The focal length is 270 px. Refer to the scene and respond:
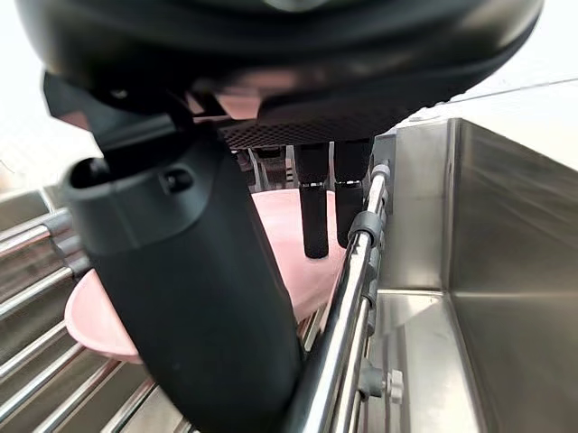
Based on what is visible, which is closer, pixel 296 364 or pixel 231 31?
pixel 231 31

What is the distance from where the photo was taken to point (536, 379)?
162 millimetres

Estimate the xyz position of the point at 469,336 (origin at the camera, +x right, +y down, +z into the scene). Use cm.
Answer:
(16.8, 11.1, 26.2)

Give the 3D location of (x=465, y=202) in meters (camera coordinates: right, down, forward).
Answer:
(0.166, -0.018, 0.265)

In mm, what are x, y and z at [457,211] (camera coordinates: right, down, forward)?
(166, -9, 279)

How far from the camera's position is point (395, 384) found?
0.104 meters

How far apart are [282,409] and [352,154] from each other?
10.2 centimetres

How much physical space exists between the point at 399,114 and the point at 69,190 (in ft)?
0.229

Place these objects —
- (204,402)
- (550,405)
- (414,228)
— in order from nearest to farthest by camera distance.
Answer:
(204,402) < (550,405) < (414,228)

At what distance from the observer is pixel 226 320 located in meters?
0.057

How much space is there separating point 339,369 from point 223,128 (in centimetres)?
6.9

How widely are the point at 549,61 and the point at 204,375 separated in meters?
0.470

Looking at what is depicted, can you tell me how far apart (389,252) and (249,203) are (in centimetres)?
28.3

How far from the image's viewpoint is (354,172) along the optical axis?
0.439 ft

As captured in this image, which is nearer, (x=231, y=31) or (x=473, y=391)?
(x=231, y=31)

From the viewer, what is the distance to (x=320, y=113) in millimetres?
61

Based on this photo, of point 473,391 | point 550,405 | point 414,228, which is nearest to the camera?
point 550,405

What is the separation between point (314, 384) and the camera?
0.225 feet

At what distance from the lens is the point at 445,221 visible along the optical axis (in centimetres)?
28.8

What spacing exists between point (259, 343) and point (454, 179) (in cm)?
27.4

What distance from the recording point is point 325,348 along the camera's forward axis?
0.078m

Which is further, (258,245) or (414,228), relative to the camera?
(414,228)

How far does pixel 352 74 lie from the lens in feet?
0.162
